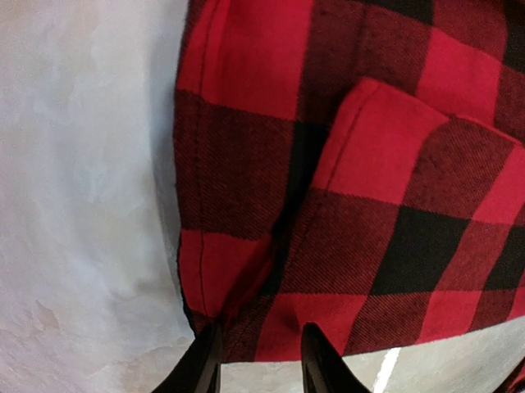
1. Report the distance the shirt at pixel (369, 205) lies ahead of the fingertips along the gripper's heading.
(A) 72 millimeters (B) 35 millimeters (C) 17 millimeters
C
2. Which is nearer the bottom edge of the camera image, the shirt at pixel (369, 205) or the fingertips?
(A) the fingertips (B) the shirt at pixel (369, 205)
A
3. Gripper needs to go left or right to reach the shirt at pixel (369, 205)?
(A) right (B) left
A
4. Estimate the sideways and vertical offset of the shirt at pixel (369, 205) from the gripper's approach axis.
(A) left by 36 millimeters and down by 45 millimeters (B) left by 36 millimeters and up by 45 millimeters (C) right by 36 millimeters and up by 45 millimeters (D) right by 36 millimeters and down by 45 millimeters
C
